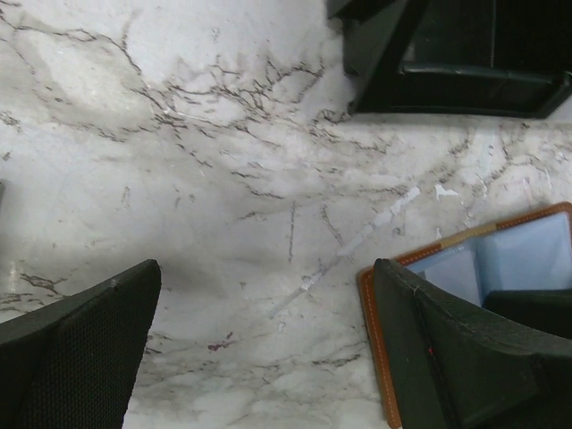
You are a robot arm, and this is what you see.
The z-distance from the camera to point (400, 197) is 22.4 centimeters.
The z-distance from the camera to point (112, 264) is 17.8 centimeters.
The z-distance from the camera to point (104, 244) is 17.6 centimeters.
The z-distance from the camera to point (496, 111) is 19.7 centimeters.
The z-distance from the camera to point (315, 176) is 20.6 centimeters.
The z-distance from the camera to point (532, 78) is 18.6 centimeters.
